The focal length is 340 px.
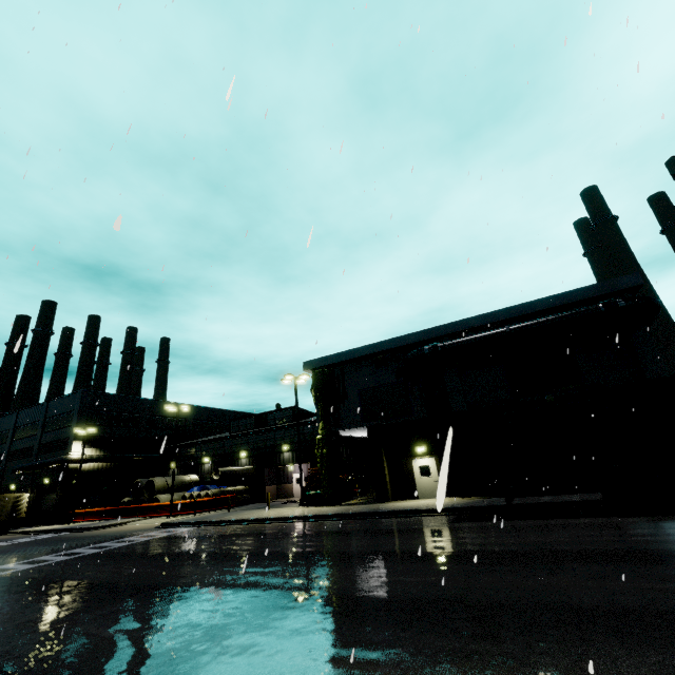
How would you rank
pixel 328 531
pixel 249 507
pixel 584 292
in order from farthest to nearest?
pixel 249 507, pixel 584 292, pixel 328 531

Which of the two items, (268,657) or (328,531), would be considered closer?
(268,657)

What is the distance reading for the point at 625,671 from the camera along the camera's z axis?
153 inches

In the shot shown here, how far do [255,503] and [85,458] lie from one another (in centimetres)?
2116

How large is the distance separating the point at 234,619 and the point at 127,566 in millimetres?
8775

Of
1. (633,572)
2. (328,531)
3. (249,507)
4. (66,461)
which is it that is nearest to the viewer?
(633,572)

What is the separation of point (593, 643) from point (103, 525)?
35203 mm

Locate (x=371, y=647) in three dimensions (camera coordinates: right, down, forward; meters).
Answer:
(0.51, 4.62, 5.04)

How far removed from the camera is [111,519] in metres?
34.2

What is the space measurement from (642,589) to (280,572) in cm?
819

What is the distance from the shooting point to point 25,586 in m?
11.1

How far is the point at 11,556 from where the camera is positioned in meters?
18.5

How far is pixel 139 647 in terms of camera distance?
5883mm

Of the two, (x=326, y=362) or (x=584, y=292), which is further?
(x=326, y=362)

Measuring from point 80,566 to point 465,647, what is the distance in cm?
1561

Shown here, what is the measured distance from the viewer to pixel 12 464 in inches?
1789

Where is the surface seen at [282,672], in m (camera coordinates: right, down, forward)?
(-0.76, 4.60, 4.64)

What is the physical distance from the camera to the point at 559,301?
786 inches

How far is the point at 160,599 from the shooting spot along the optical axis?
8.32 metres

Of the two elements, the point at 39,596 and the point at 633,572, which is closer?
the point at 633,572

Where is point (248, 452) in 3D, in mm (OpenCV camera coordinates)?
(-10480, 13581, 39688)

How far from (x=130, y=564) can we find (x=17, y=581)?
3.66 m

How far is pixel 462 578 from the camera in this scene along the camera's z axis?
24.5 feet
